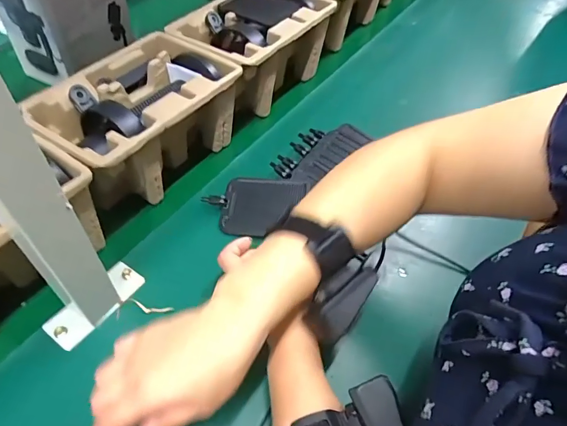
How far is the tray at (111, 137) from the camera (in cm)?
47.0
